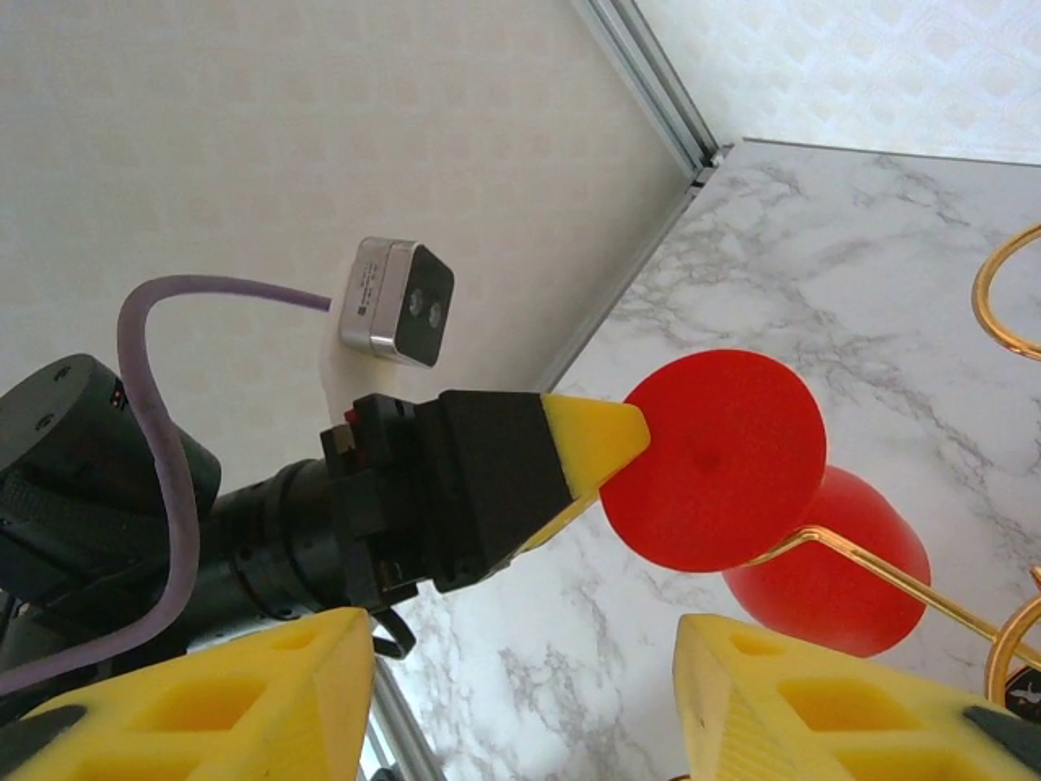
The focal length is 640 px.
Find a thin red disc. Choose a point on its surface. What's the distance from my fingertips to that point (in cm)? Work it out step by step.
Where the fingertips would meet: at (524, 643), depth ≈ 9.3 cm
Thin red disc: at (724, 480), depth ≈ 19.7 cm
Ahead = object depth − fingertip depth = 19.7 − 9.3 = 10.4 cm
Right of the fingertips ≈ 6.2 cm
Down from the fingertips ≈ -1.0 cm
Distance = √(ahead² + right² + down²) = √(10.4² + 6.2² + (-1.0)²) = 12.1 cm
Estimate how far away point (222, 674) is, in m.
0.072
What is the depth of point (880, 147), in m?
0.595
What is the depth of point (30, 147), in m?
0.459
